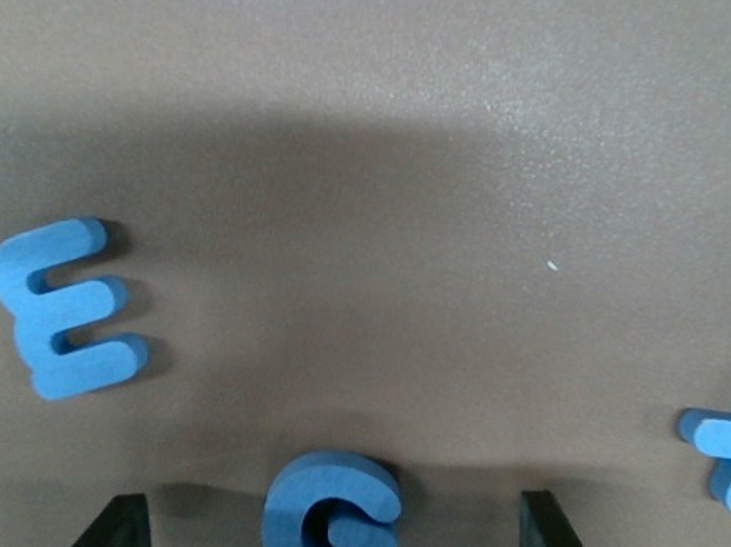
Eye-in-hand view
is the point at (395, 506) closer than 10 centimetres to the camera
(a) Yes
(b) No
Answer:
b
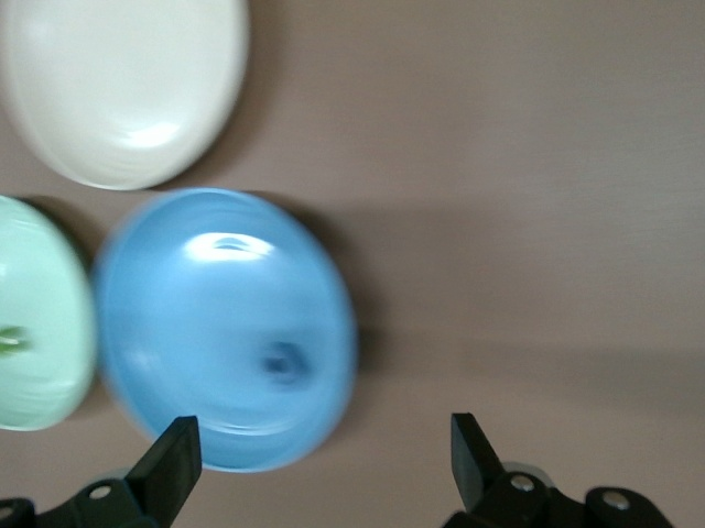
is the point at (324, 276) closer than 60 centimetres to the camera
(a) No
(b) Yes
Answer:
b
